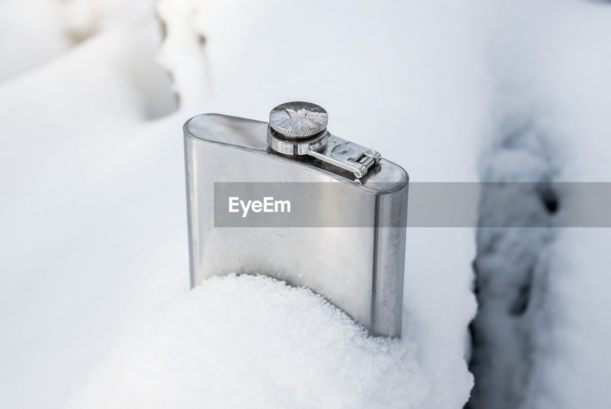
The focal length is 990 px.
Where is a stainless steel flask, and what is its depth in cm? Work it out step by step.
Pixel: (316, 219)
Opposite edges: (184, 131), (402, 276)
Span in pixels = sqrt((402 - 184)^2 + (276 - 131)^2) = 262 px
True span ≈ 10.2 cm
Distance = focal length * true span / span in pixels = 990 * 10.2 / 262 = 38.5 cm
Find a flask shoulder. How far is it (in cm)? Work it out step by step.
Pixel: (260, 146)
Opposite edges: (185, 122), (403, 187)
Span in pixels = sqrt((403 - 185)^2 + (187 - 122)^2) = 227 px
True span ≈ 8.9 cm
Distance = focal length * true span / span in pixels = 990 * 8.9 / 227 = 38.8 cm
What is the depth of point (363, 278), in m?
0.38
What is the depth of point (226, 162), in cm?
39.3
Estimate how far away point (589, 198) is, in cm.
51.7
